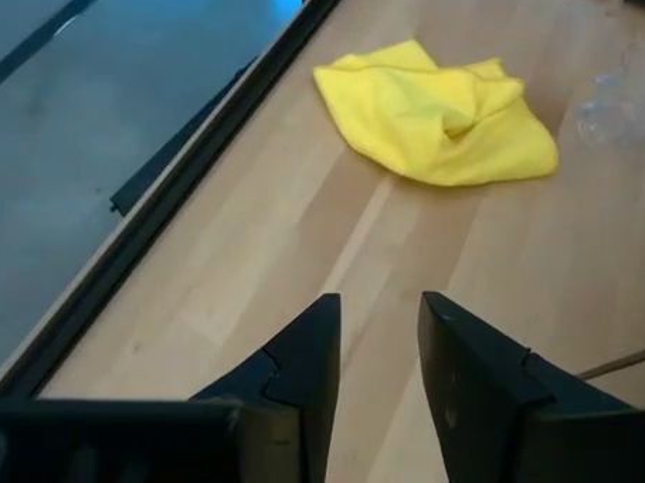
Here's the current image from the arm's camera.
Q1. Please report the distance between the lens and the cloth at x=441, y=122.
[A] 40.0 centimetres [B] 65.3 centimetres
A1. A

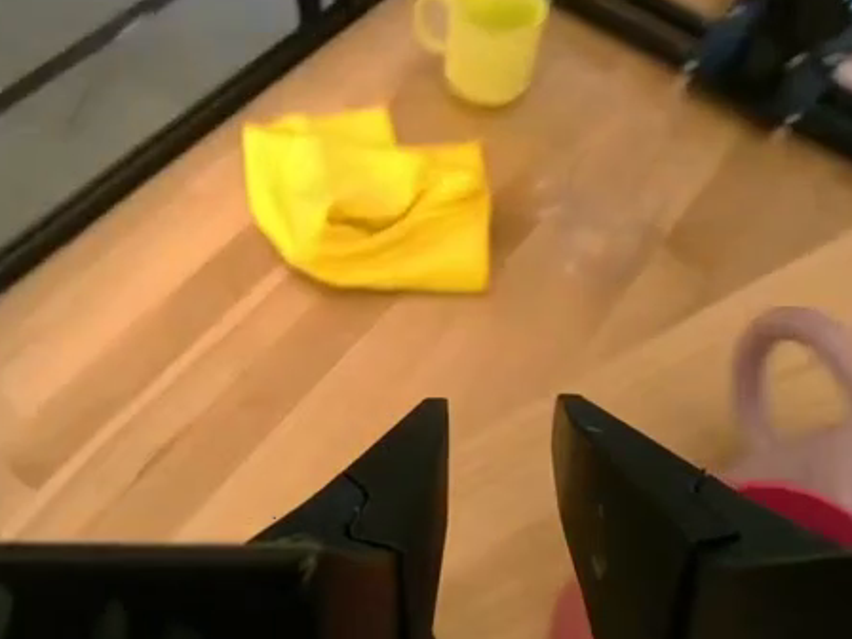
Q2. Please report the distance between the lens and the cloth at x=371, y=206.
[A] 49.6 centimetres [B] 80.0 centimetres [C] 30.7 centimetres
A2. A

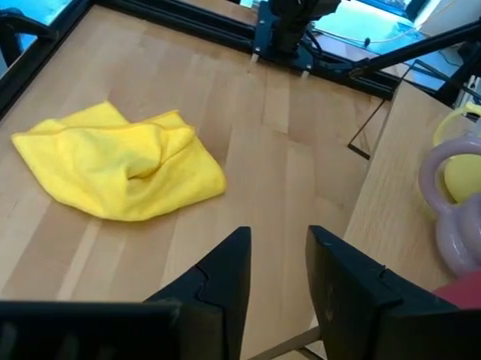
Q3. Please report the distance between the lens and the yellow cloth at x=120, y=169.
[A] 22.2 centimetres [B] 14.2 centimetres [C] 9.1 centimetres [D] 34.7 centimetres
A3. D

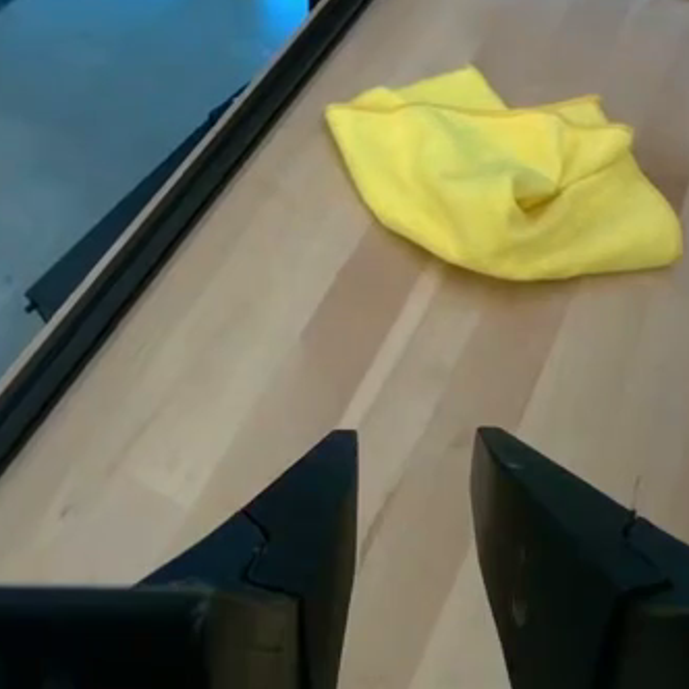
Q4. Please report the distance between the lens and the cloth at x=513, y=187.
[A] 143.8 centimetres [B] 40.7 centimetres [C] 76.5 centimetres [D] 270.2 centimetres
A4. B

